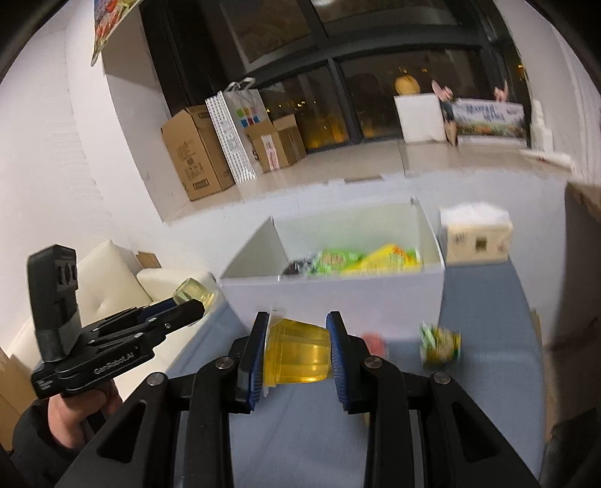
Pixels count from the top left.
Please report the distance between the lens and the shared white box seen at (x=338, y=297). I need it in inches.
9.8 inches.
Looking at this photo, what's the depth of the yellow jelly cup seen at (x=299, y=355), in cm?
10.5 centimetres.
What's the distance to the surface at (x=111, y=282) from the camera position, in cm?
93.7 centimetres.
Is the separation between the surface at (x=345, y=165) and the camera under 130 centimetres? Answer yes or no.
Yes.
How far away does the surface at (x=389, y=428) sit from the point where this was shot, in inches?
1.8 inches.
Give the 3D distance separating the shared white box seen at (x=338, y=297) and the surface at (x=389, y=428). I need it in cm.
20.4 centimetres.
